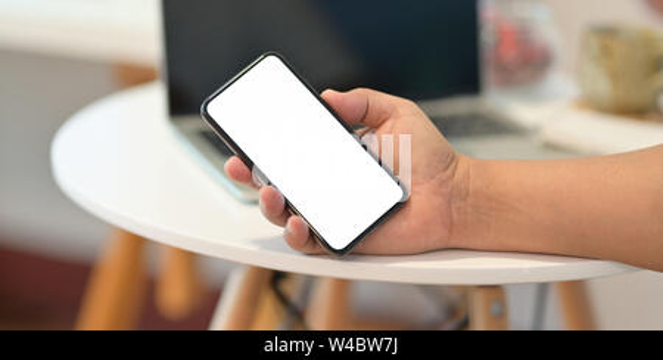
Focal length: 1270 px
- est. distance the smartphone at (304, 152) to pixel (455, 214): 11.4 cm
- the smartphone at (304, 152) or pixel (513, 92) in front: the smartphone at (304, 152)
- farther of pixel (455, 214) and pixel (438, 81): pixel (438, 81)
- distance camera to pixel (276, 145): 86.1 cm
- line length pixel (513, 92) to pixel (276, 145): 46.9 cm
